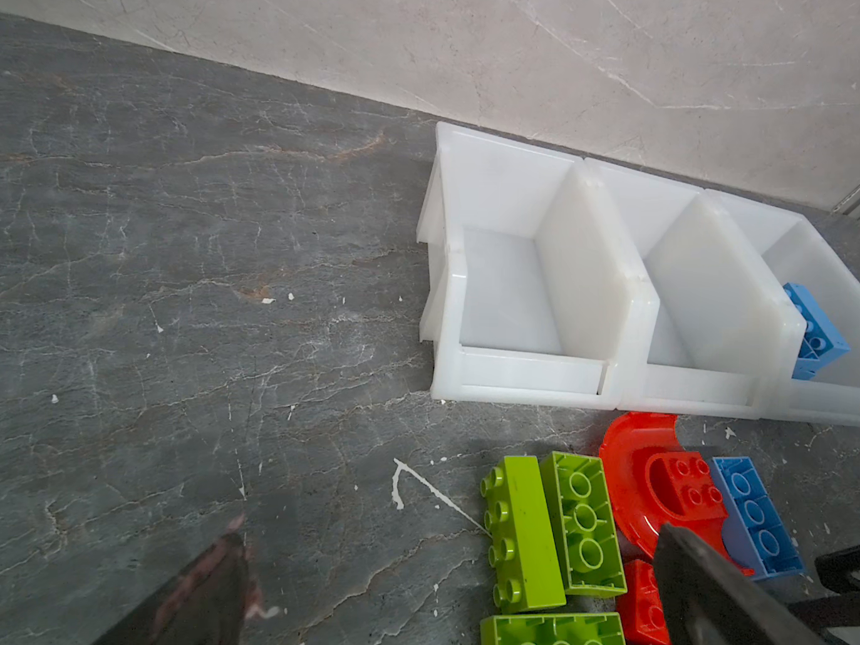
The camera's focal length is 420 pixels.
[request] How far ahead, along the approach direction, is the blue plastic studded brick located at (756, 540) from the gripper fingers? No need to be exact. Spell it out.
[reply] One hundred two millimetres.
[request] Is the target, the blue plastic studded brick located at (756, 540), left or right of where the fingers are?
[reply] Right.
